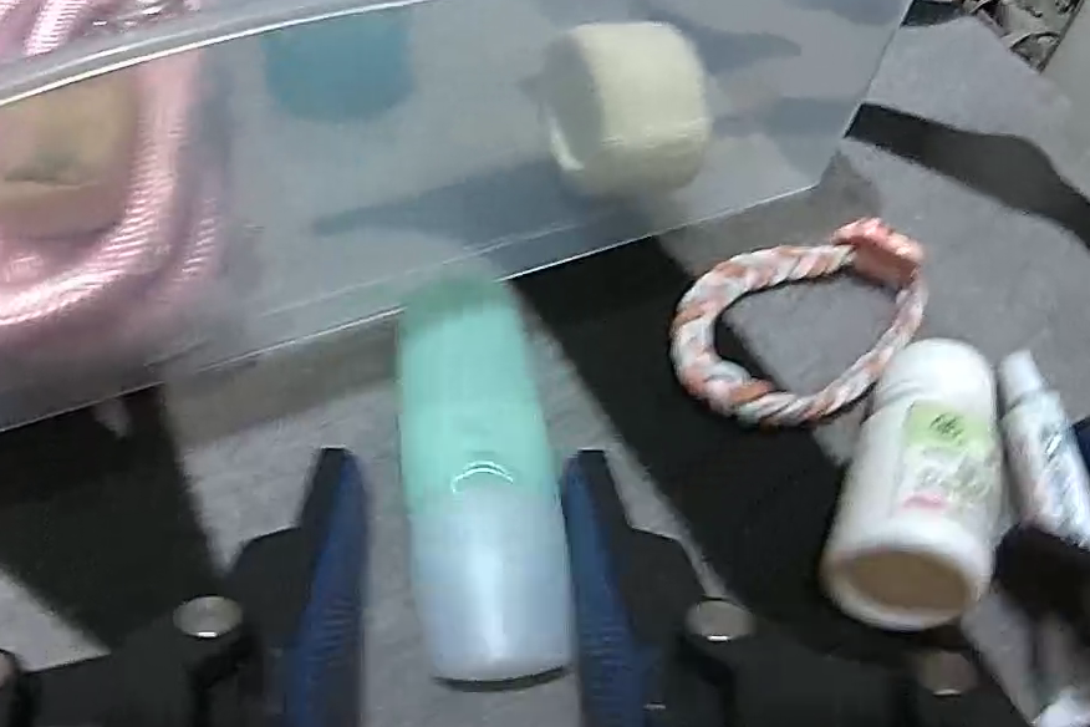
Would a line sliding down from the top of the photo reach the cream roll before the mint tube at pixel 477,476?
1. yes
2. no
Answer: 1
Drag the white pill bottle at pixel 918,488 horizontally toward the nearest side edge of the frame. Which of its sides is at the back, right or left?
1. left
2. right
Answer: 1
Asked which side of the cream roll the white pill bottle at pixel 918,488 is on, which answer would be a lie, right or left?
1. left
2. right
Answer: 1
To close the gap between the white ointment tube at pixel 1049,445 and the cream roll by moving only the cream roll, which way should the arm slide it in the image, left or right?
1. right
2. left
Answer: 1
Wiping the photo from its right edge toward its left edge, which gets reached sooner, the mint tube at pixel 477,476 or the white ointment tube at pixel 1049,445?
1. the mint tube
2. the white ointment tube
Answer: 2
